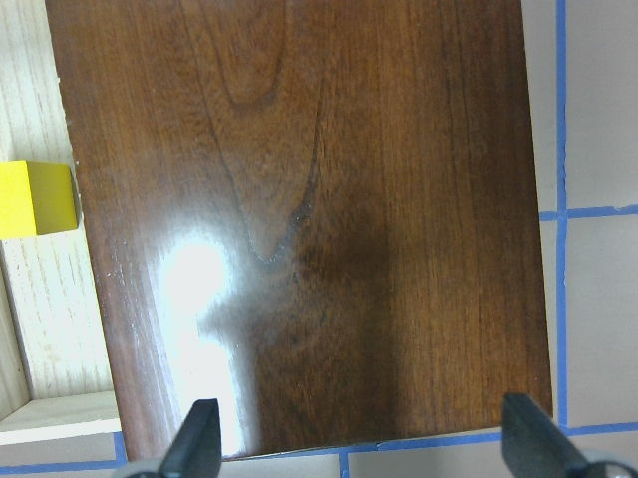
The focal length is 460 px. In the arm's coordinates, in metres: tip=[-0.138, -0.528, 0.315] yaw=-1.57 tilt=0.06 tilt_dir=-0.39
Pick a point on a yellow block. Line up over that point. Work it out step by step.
Yellow block: pixel (36, 189)
Where the gripper would land: (340, 326)
Error right in the image ≈ -0.198 m
Error up in the image ≈ 0.086 m
Image right, in the arm's axes = (cos(yaw), sin(yaw)) = (cos(-1.57), sin(-1.57)) = (0.001, -1.000)
Image up, in the arm's axes = (-sin(yaw), cos(yaw)) = (1.000, 0.001)
Move = error right * image right + error up * image up = -0.198 * (0.001, -1.000) + 0.086 * (1.000, 0.001) = (0.086, 0.198) m
New position = tip + move = (-0.138, -0.528) + (0.086, 0.198) = (-0.052, -0.330) m
Distance to move = sqrt(0.086^2 + 0.198^2) = 0.216 m
Lined up to begin with (within 0.02 m)? 0.216 >= 0.02, so no
